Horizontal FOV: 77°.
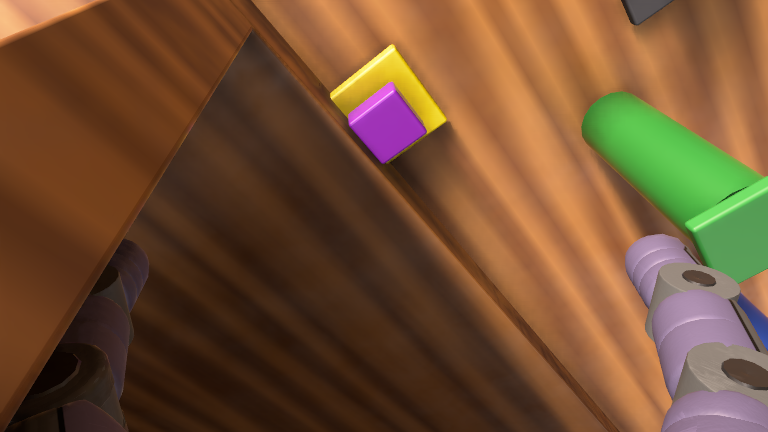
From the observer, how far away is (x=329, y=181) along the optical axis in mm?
302

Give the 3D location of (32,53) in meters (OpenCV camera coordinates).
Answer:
(-0.073, -0.034, 0.100)

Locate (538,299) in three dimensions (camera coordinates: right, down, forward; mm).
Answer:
(137, 74, 430)

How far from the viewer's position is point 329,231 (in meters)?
0.32

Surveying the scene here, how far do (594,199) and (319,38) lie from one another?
0.24 m

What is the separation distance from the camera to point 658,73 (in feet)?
1.07

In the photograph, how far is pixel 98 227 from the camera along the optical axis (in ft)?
0.29

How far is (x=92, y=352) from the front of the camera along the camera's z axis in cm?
8.5

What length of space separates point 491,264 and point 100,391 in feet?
1.15

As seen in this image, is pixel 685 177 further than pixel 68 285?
Yes

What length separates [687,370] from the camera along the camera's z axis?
83mm

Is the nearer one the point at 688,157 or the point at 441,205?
the point at 688,157

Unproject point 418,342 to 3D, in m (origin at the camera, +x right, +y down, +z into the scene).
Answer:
(0.028, 0.101, 0.387)

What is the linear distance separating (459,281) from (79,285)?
299mm

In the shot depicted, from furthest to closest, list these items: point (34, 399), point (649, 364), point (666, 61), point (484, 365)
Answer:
point (649, 364) > point (484, 365) > point (666, 61) > point (34, 399)

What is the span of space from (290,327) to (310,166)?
0.14 metres

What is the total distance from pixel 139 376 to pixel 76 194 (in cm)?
34.5

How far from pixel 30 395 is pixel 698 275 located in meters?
0.13

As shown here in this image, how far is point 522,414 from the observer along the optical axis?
0.45 m

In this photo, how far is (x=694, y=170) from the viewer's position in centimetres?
24.4

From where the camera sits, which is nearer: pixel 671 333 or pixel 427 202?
pixel 671 333

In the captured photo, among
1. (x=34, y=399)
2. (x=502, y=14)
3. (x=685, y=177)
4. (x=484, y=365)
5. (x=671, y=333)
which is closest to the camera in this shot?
(x=34, y=399)

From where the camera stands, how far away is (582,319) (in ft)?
1.47
